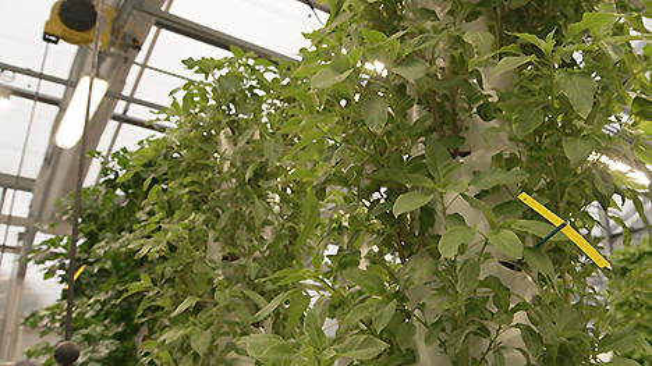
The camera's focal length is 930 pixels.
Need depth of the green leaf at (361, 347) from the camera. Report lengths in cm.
119.1 cm
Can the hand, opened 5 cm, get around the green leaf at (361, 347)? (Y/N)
Y
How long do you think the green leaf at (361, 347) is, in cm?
7.0 cm
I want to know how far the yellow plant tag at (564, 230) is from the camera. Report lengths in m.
1.204 m
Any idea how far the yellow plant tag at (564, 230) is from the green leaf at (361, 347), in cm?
30.4 cm
